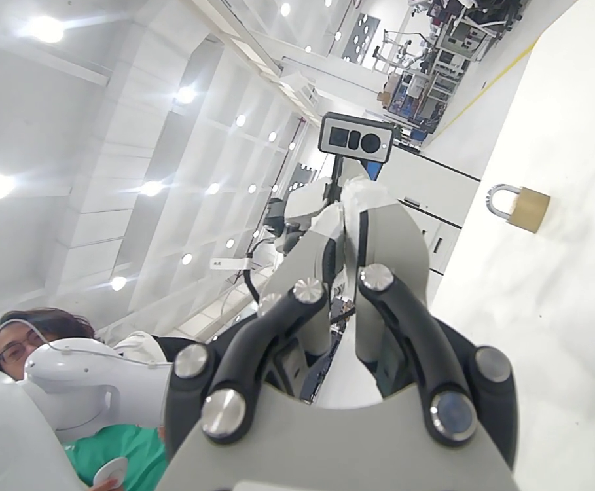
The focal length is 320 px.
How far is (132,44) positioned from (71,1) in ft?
2.268

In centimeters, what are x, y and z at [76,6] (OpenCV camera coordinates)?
(-198.5, -208.9, 251.3)

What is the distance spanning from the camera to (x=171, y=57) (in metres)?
3.494

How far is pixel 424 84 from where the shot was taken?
16.419ft

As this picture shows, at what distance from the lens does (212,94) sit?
433.7 cm

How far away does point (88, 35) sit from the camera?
274.8 centimetres

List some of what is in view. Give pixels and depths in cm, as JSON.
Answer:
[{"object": "padlock", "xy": [529, 211], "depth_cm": 31.1}]

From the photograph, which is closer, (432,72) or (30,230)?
(30,230)

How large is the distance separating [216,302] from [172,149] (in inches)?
139.24

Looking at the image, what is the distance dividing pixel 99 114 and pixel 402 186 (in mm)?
3291

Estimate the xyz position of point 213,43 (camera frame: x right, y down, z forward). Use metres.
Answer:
(-1.198, -2.833, 4.104)

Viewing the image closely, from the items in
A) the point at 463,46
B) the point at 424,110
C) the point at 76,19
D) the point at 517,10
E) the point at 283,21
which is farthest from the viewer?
the point at 424,110

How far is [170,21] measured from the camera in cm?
322.3

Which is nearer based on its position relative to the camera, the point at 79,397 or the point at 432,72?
the point at 79,397

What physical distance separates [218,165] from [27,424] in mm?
5170

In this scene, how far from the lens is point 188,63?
159.04 inches

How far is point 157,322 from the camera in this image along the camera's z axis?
5.712 metres

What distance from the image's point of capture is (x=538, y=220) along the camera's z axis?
31.1 centimetres
